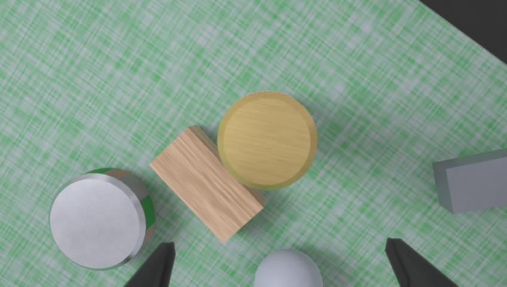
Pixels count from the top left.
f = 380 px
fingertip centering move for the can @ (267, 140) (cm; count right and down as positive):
(0, -1)
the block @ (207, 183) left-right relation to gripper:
left
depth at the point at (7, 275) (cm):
37
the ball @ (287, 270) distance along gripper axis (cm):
10
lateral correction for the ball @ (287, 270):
right
